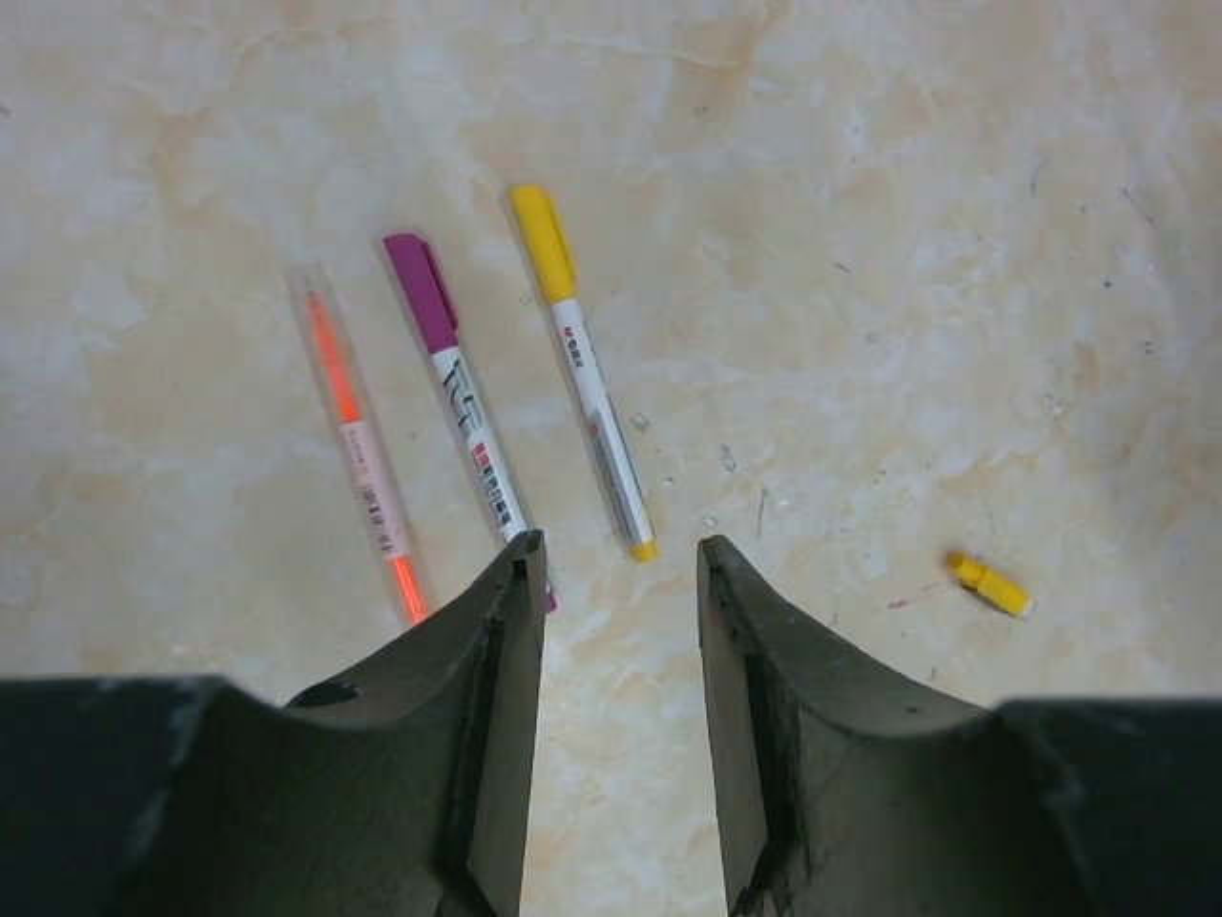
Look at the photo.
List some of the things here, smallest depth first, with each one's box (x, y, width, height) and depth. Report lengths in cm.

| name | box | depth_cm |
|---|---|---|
| orange pen | [290, 267, 138, 360] | 25.4 |
| small yellow cap | [512, 185, 65, 119] | 26.1 |
| yellow and white marker | [512, 185, 147, 377] | 26.2 |
| small yellow cap | [947, 554, 84, 63] | 30.8 |

